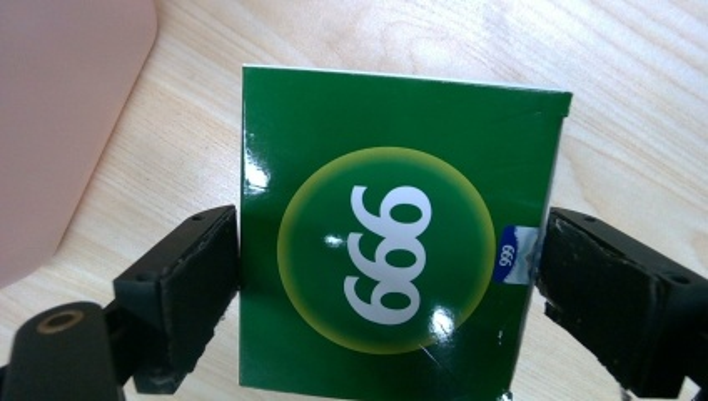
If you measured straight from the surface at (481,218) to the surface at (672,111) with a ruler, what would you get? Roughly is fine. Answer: 0.14 metres
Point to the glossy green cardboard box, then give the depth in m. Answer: (393,243), 0.08 metres
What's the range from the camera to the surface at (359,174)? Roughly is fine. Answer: 0.08 metres
